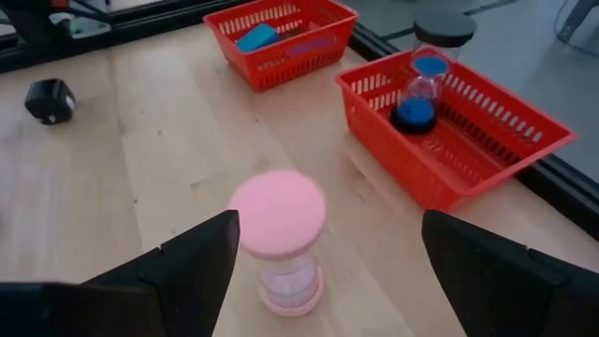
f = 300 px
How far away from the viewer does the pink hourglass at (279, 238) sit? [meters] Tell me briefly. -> 0.126m.
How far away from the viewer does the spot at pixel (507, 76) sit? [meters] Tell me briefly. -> 1.716m.
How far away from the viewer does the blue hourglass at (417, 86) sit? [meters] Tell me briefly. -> 0.275m.
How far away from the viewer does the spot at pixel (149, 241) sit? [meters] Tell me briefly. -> 0.234m.
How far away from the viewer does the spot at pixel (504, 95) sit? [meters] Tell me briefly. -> 0.245m.
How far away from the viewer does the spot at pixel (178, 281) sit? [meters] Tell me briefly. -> 0.066m.
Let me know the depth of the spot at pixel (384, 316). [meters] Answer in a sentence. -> It's about 0.192m away.
